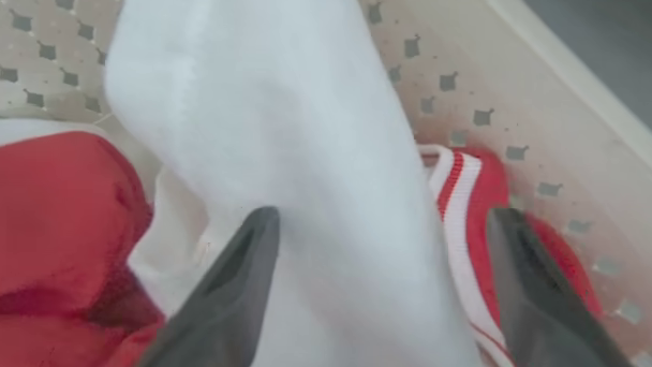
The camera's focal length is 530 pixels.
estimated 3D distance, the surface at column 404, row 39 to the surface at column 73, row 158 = 12.1 centimetres
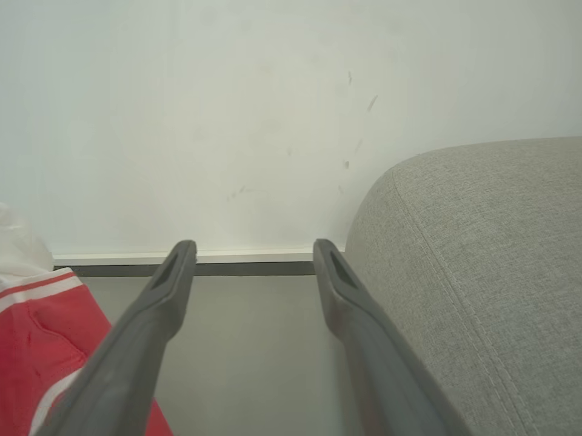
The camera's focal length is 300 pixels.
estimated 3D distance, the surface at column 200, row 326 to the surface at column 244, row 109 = 39.9 centimetres
